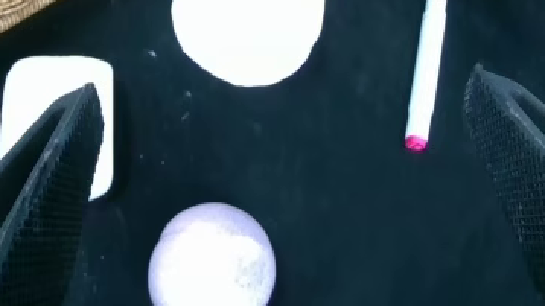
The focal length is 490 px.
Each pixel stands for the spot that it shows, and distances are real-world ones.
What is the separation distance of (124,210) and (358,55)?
20.5 cm

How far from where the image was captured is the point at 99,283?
0.267 meters

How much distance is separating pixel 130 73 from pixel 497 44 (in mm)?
304

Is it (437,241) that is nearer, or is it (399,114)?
(437,241)

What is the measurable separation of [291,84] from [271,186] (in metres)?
0.077

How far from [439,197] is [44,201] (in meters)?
0.304

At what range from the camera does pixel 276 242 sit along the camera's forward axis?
1.000 ft

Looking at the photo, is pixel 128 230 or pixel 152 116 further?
pixel 152 116

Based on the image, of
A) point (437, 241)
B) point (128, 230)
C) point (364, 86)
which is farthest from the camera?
point (364, 86)

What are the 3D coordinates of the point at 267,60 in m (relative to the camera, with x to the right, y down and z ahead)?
(-0.004, -0.062, 0.325)

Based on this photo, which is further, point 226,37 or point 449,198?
point 449,198

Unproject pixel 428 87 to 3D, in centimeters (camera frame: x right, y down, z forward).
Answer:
(11.5, -4.9, 36.8)

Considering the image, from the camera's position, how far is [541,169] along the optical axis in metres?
0.101

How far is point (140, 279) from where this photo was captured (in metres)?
0.274

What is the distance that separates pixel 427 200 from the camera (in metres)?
0.347

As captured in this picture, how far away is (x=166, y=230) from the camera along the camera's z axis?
10.23 inches

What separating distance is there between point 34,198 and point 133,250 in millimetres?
198

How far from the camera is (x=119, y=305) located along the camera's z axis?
267 mm

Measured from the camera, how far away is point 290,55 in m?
0.331

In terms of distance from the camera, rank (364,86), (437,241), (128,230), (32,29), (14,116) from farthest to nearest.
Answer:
(364,86) > (437,241) > (32,29) > (128,230) > (14,116)

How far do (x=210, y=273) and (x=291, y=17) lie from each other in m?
0.176

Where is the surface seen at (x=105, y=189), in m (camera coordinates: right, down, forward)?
(-0.094, 0.020, 0.275)

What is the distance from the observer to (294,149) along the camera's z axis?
0.329 metres
